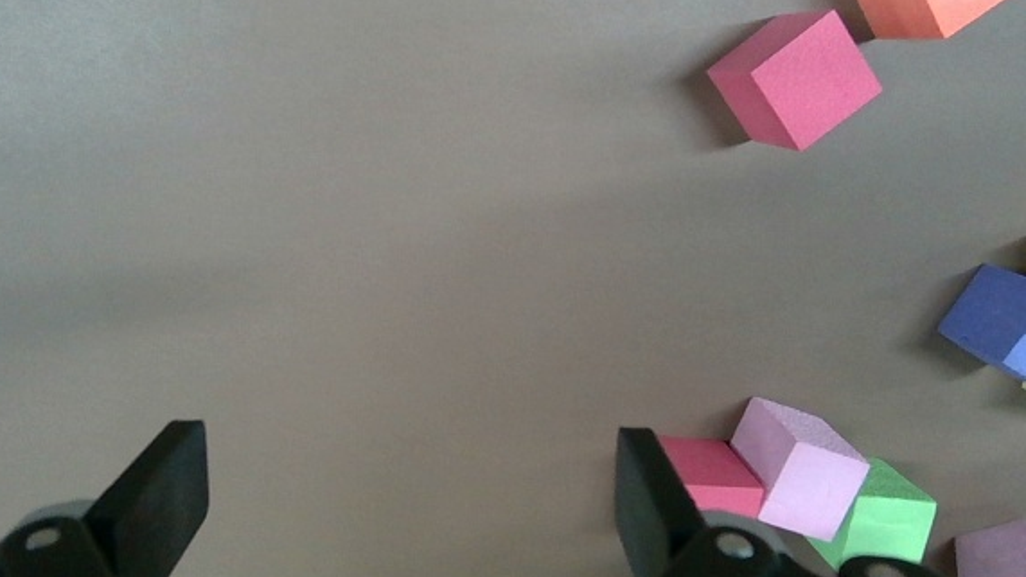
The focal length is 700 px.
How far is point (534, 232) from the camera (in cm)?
47.2
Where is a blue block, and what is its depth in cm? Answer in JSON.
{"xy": [983, 320], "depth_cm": 48.4}
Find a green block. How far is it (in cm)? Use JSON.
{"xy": [888, 522], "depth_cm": 47.5}
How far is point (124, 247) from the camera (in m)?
0.450
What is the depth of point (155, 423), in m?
0.478
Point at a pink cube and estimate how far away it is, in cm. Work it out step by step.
Pixel: (800, 74)
Edge pixels: (762, 28), (830, 130)
Apparent span = √((830 - 762)² + (130 - 28)²) = 123 px
Physical span ≈ 7.7 cm
Distance from the camera = focal length · physical span / apparent span = 700 · 7.7 / 123 = 43.8 cm
